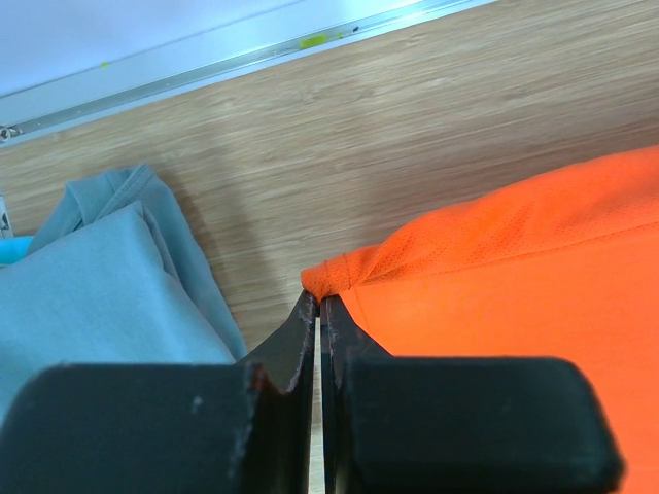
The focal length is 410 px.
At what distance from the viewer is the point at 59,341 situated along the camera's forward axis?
21.1cm

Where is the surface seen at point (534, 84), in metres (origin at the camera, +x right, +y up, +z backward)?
(0.115, 0.092, -0.225)

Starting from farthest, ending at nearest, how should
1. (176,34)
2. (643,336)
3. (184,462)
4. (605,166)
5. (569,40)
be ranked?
(176,34), (643,336), (569,40), (605,166), (184,462)

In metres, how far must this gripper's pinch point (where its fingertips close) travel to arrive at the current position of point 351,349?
0.059

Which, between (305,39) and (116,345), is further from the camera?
(305,39)

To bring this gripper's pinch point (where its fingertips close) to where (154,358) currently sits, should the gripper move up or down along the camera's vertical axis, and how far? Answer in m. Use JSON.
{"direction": "down", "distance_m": 0.039}

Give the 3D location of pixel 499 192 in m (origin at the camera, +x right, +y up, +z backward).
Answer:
(0.082, 0.027, -0.195)

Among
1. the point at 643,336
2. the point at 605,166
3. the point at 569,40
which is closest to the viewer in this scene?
the point at 605,166

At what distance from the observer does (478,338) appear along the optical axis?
234mm

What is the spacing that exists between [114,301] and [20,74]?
209 mm

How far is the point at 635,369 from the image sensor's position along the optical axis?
25.0 centimetres

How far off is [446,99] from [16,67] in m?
0.297

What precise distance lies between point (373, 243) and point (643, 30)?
18.4 centimetres

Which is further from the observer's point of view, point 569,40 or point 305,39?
point 305,39

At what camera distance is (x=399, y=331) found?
22.8cm

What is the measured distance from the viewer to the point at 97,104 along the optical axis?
0.290m

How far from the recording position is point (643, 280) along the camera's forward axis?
22.7 centimetres

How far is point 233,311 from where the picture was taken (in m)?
0.271

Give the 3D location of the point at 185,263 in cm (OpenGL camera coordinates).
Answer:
(-8.2, -0.8, -22.9)

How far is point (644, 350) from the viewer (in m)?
0.245

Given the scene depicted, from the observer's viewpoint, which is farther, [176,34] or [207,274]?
[176,34]

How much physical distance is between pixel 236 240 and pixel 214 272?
1.06 inches

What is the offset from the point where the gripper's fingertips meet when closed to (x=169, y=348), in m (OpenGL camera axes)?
(-0.080, -0.033, -0.058)

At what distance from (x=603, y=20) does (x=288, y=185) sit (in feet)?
0.646

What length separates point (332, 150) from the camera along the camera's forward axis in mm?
248

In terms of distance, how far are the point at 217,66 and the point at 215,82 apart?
2.4cm

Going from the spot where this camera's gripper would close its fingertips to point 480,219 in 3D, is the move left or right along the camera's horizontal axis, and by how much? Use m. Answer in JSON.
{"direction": "right", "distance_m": 0.078}
